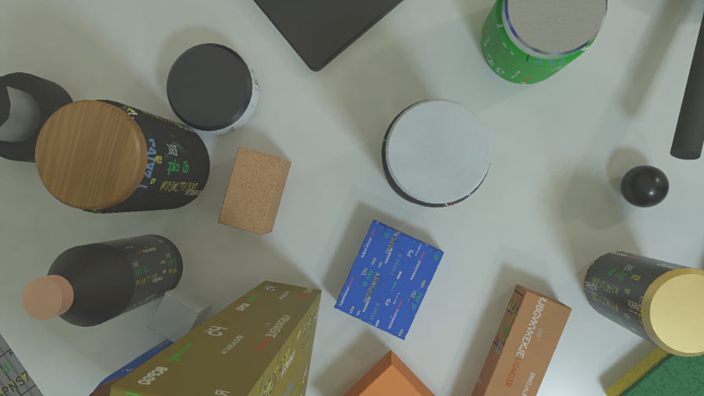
Q: Tell me if the bottle at (104, 280) is farther away than pixel (323, 62).
A: No
Q: Is the ball at (644, 186) further back in the scene than pixel (89, 147)?
A: Yes
Q: How far away does the box at (389, 279) sit from the point where this was shot?
A: 19.0 in
Q: Can you estimate how far the box at (389, 279) is from the can at (212, 89)?
A: 9.8 in
